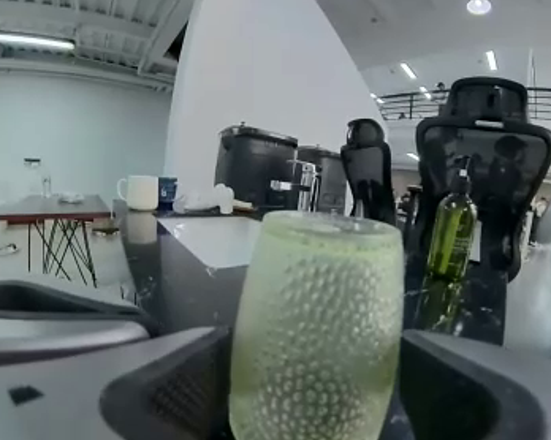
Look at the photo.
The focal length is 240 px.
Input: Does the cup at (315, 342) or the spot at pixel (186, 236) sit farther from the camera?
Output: The spot at pixel (186, 236) lies farther out.
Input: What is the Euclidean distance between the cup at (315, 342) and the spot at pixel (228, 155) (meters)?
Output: Close to 1.583 meters.
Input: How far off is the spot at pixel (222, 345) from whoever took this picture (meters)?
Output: Approximately 0.085 meters.
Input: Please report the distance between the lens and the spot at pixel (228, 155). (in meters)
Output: Somewhere near 1.555 meters.
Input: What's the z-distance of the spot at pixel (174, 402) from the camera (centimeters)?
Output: The spot at pixel (174, 402) sits about 5.9 centimeters away.
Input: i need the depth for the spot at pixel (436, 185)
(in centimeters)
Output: Roughly 80.6 centimeters from the viewpoint.
